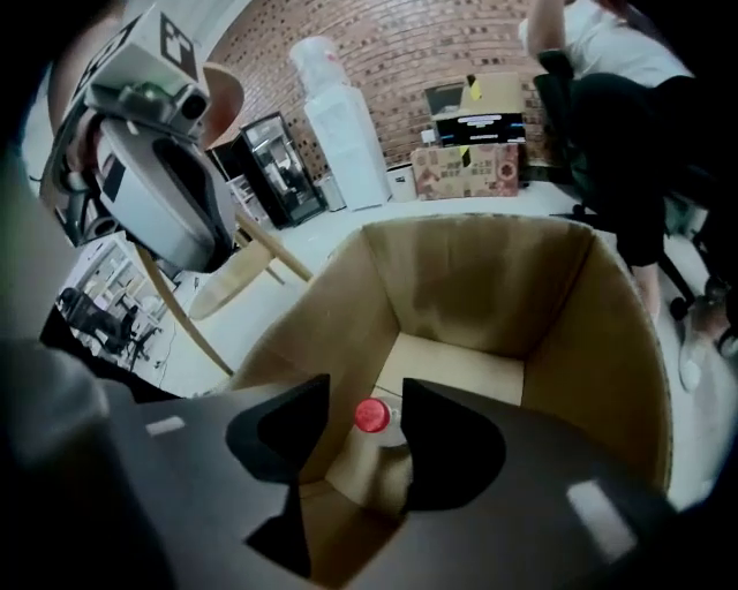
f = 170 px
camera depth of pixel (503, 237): 7.0 inches
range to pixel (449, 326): 12.3 inches
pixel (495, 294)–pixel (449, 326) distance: 4.4 inches
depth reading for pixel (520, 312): 8.7 inches
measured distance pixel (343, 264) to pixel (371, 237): 2.7 inches
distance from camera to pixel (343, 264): 9.1 inches
